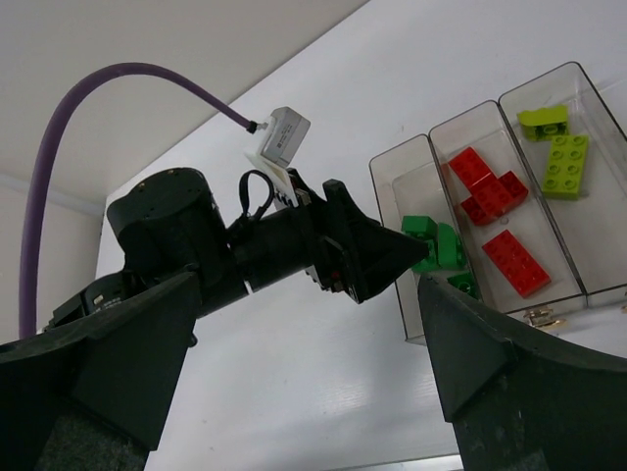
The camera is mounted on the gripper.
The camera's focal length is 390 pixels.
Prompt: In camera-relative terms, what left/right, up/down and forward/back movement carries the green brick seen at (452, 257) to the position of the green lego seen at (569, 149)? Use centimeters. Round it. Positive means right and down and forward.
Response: [11, -11, -2]

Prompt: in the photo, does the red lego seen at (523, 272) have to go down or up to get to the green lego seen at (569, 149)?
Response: up

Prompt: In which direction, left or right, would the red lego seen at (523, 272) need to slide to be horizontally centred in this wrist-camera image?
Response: left

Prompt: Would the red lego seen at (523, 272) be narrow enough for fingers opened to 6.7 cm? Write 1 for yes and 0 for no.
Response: 1

